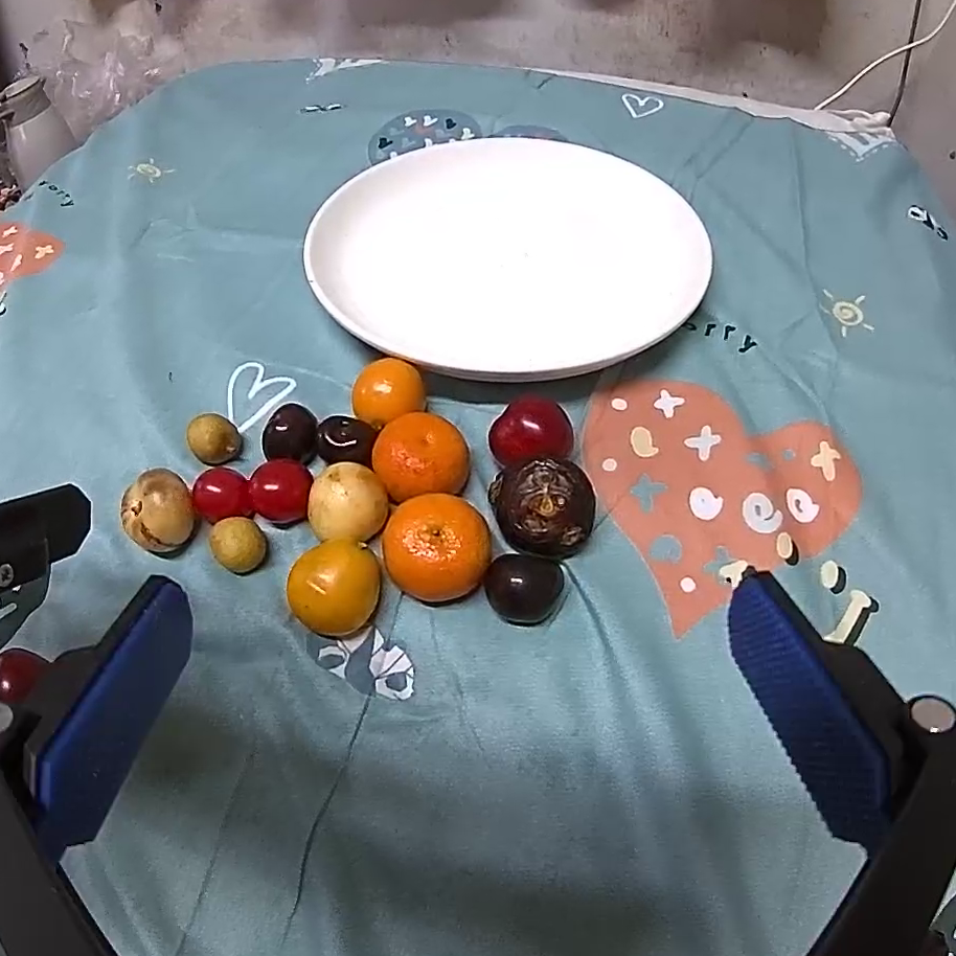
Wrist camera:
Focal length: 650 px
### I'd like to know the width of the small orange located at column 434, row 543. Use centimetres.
4.4 centimetres

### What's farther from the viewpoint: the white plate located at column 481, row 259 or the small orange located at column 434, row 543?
the white plate

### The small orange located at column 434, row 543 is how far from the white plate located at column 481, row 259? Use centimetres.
22.5 centimetres

